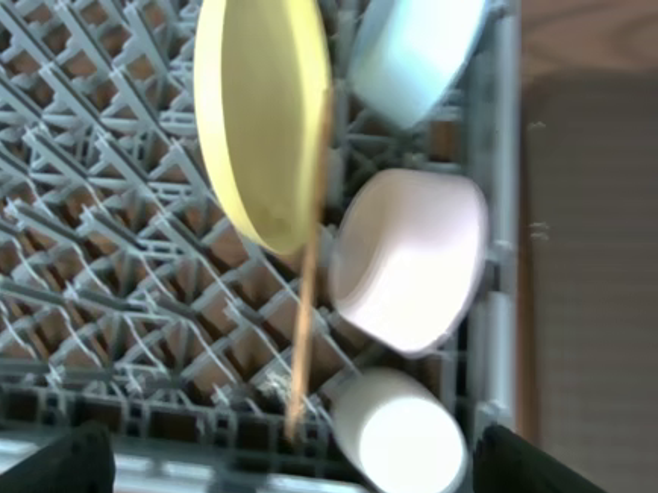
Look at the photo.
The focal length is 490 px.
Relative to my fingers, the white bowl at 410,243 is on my right.
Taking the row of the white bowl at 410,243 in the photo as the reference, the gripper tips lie below it.
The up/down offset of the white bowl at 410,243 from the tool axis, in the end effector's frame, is 0.032 m down.
